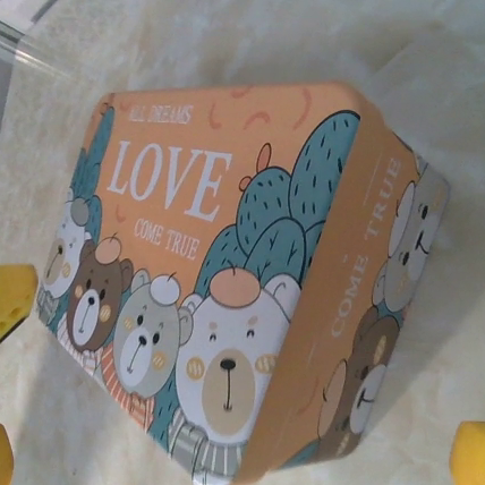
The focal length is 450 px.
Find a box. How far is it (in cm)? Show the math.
Position in the image: (247, 229)
Edge pixels: (166, 451), (295, 85)
Apparent size = √((295 - 166)² + (451 - 85)²) = 388 px
Actual size ≈ 12.5 cm
Distance from the camera = focal length × actual size / apparent size = 450 × 12.5 / 388 = 14.5 cm
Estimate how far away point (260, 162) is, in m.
0.142
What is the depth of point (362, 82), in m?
0.208
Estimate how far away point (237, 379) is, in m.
0.133
